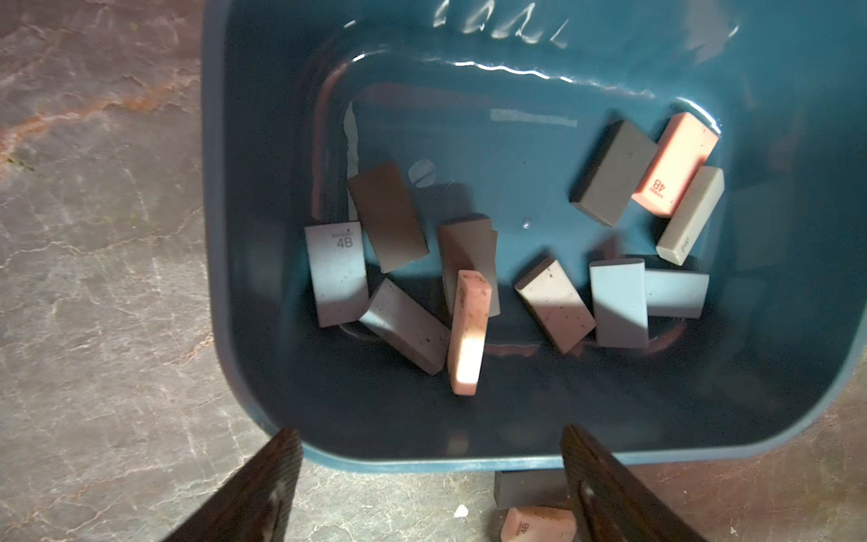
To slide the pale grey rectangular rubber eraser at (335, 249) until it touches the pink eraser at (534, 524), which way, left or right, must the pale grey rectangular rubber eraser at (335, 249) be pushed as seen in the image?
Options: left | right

right

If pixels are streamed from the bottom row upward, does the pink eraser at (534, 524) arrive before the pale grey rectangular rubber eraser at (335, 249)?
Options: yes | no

yes

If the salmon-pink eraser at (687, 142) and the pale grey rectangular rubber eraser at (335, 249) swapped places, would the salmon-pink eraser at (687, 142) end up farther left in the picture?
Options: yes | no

yes

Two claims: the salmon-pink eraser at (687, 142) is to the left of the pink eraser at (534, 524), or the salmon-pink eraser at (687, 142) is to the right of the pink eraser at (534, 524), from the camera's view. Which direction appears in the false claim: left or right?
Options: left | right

left

